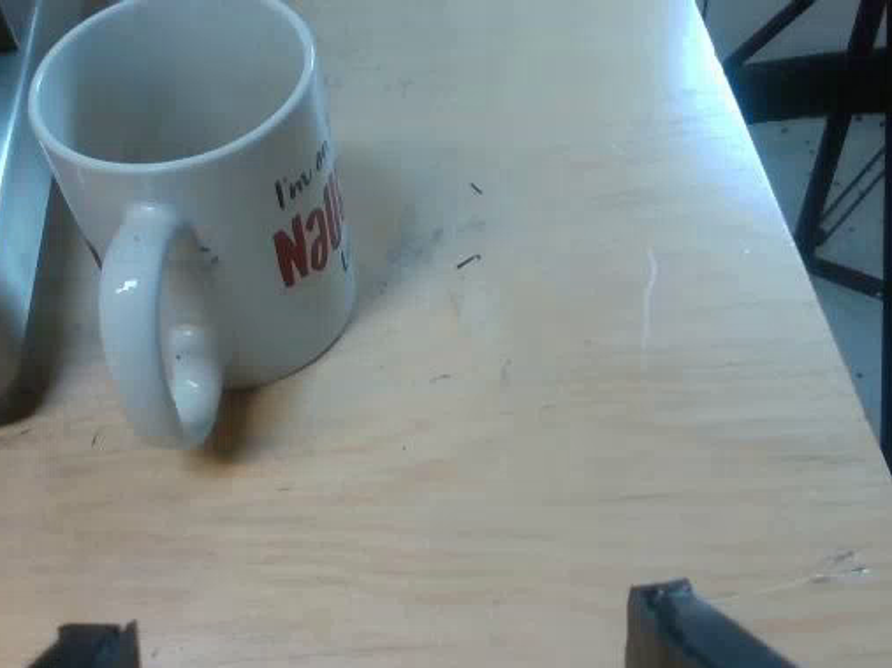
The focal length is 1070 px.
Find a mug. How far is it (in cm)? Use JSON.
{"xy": [178, 115], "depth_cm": 35.3}
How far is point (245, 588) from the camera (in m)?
0.313
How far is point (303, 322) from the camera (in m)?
0.342
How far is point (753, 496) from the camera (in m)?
0.312
